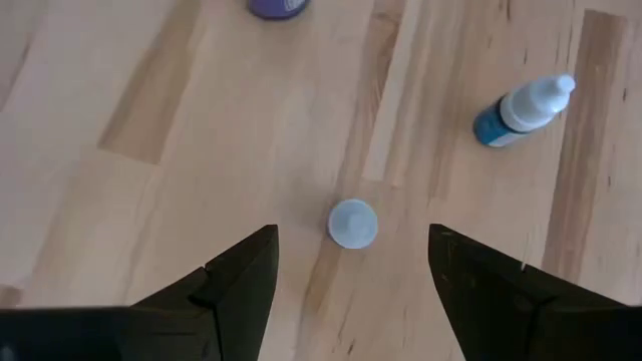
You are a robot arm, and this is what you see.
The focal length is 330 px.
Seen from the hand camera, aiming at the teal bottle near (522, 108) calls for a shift up.
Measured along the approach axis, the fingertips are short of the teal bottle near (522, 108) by 0.027 metres.
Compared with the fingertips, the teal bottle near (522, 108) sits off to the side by 0.064 metres right.
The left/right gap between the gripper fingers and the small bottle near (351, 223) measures 0.001 metres left.
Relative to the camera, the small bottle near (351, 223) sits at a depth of 0.111 metres.
